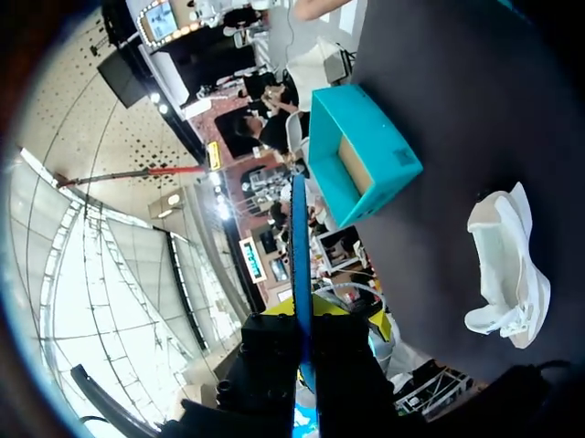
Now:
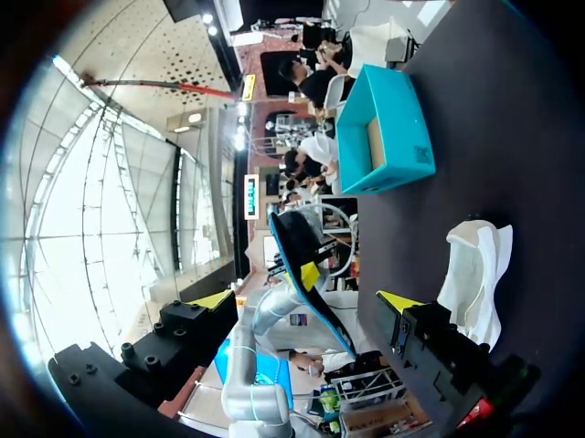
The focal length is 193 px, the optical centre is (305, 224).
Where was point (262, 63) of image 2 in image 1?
[219, 128]
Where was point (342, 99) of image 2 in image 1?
[303, 136]
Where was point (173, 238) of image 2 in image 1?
[190, 321]
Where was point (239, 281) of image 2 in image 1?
hidden
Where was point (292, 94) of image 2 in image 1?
[256, 149]
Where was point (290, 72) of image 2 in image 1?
[246, 128]
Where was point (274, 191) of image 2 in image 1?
[272, 247]
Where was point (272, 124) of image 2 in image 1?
[248, 184]
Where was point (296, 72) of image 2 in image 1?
[252, 126]
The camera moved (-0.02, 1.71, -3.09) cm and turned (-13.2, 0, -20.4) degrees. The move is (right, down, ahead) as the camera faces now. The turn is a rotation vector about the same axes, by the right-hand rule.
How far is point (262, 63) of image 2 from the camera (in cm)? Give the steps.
Match in image 1: (219, 128)
Lens distortion: too large to triangulate
Depth by eye: about 420.0 cm
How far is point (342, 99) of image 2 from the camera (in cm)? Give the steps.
Match in image 1: (303, 136)
Lens distortion: too large to triangulate
Depth by eye: about 153.0 cm
